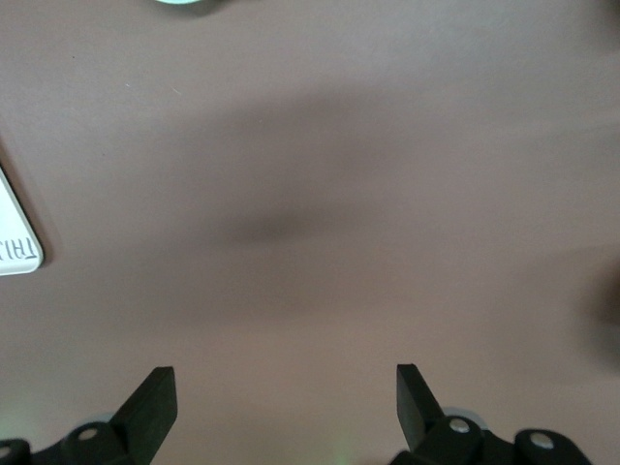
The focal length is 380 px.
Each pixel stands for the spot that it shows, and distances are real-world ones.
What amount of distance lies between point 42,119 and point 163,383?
1.450 ft

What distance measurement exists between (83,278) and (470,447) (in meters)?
0.563

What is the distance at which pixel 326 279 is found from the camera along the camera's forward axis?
475 millimetres

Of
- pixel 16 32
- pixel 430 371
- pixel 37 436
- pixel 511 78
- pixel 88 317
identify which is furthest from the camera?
pixel 37 436

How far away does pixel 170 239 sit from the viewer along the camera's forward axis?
48.1cm

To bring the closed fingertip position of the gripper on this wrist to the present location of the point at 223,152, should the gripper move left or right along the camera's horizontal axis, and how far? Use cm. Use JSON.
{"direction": "left", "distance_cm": 9.0}

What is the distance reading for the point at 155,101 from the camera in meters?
0.410

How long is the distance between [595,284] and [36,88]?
67.9 centimetres

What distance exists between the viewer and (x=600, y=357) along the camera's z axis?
0.468m

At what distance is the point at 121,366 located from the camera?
0.589 meters

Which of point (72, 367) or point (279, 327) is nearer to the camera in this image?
point (279, 327)

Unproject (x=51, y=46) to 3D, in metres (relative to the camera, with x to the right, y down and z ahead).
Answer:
(-0.281, -0.203, 0.400)

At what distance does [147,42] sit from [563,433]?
2.383 feet

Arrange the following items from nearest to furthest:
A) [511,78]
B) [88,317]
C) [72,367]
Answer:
[511,78] < [88,317] < [72,367]

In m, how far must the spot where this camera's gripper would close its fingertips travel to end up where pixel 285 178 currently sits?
0.291

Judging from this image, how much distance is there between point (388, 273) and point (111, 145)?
0.364 m

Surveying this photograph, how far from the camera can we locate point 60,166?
45.7cm

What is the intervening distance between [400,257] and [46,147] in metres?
0.448

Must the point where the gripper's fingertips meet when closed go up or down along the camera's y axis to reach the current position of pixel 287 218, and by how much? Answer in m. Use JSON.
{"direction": "up", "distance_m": 0.078}

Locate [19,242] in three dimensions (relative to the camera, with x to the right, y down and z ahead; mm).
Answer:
(-402, 12, 511)

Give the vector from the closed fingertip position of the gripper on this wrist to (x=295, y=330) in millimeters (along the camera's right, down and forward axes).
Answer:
(-12, 73, 350)

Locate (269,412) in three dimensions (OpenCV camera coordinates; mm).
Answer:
(-67, 281, 588)

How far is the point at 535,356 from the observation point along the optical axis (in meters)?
0.480

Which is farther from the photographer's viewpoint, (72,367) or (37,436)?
(37,436)

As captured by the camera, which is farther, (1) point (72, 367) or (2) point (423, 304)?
(1) point (72, 367)

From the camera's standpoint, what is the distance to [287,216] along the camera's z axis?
17.57 inches

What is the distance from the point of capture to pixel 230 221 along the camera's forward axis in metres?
0.459
